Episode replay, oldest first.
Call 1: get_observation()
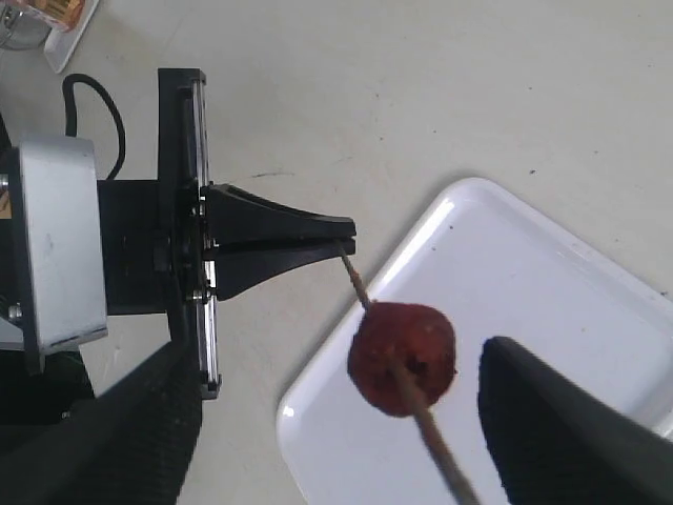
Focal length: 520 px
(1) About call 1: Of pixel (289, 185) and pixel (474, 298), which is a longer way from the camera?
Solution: Of pixel (289, 185) and pixel (474, 298), the one with the larger depth is pixel (289, 185).
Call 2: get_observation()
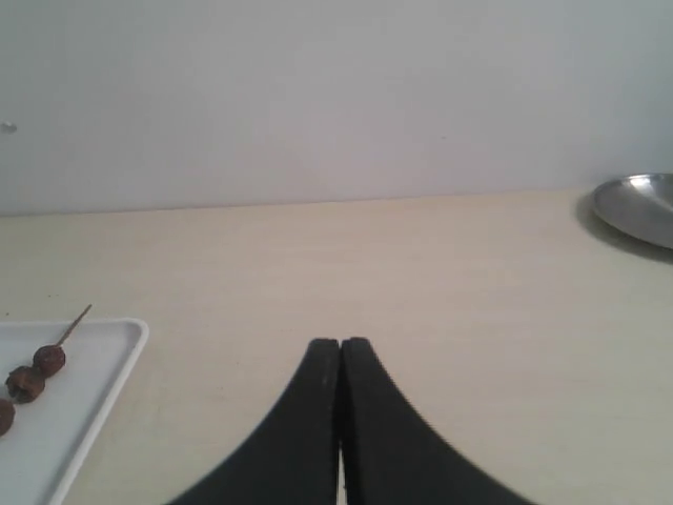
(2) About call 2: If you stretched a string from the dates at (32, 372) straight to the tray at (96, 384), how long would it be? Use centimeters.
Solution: The dates at (32, 372) and the tray at (96, 384) are 4.8 cm apart.
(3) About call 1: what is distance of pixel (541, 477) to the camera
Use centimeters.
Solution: Looking through the camera, pixel (541, 477) is about 9.0 cm away.
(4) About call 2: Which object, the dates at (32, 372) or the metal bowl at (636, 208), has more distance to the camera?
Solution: Of the dates at (32, 372) and the metal bowl at (636, 208), the more distant from the viewpoint is the metal bowl.
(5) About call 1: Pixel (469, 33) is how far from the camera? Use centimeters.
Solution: In camera coordinates, pixel (469, 33) has a depth of 42.2 cm.
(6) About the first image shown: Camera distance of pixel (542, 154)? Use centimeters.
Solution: The picture puts pixel (542, 154) at a depth of 35.2 cm.
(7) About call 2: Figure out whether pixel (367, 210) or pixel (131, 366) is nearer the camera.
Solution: In the comparison between pixel (131, 366) and pixel (367, 210), the closer to the camera is pixel (131, 366).
